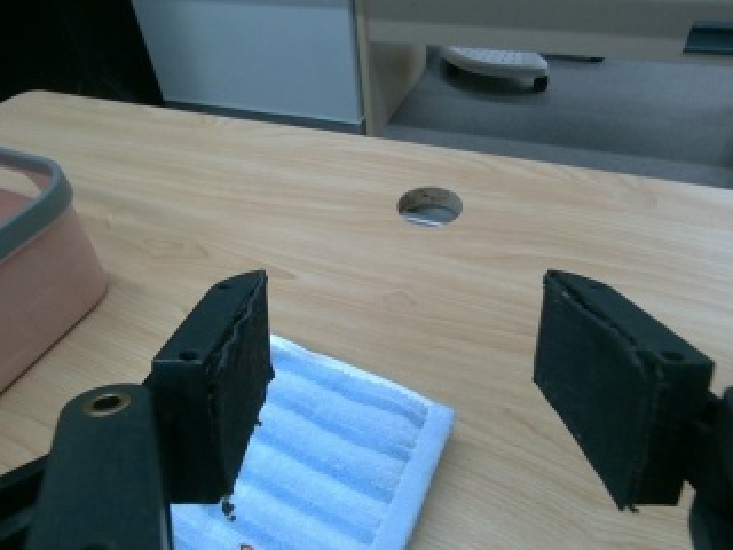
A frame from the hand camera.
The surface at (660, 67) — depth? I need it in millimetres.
Maybe 1800 millimetres.
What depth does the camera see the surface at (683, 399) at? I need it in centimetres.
About 6.7 centimetres.
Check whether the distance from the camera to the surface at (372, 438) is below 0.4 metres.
yes
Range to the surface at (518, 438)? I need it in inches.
Depth: 9.6 inches.
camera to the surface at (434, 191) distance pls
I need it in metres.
Its depth is about 0.393 metres.
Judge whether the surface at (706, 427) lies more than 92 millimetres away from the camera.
no
